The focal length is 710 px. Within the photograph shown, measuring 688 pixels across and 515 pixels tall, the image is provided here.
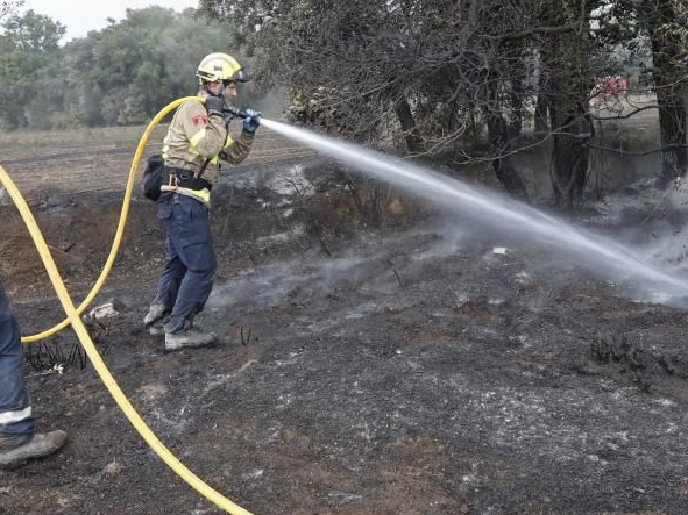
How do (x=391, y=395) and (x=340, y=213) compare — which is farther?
(x=340, y=213)

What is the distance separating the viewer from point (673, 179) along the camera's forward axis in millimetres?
9738

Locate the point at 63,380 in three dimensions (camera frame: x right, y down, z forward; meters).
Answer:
(-1.87, 0.83, 5.02)

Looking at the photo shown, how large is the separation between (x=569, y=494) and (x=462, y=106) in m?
5.83

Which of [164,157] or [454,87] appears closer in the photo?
[164,157]

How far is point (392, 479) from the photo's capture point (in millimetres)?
3419

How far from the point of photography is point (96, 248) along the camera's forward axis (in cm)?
811

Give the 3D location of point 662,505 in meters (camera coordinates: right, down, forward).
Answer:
(1.38, 1.08, 2.93)

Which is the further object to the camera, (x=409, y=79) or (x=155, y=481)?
(x=409, y=79)

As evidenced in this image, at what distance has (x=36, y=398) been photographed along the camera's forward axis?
189 inches

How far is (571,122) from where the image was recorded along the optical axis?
7.92 meters

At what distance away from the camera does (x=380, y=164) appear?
760 centimetres

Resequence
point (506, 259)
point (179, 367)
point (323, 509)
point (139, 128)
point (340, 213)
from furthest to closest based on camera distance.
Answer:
point (139, 128) → point (340, 213) → point (506, 259) → point (179, 367) → point (323, 509)

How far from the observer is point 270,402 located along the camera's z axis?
14.3 ft

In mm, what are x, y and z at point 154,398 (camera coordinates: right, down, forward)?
(-1167, 878, 4577)

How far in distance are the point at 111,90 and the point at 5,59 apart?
594 centimetres

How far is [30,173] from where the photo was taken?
35.9 ft

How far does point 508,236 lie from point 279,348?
3825 mm

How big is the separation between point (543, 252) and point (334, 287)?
7.48 ft

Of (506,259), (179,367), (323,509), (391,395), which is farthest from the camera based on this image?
(506,259)

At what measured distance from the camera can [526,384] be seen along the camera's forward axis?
4263mm

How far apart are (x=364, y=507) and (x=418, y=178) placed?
17.3 ft

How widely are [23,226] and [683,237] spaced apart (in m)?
7.27
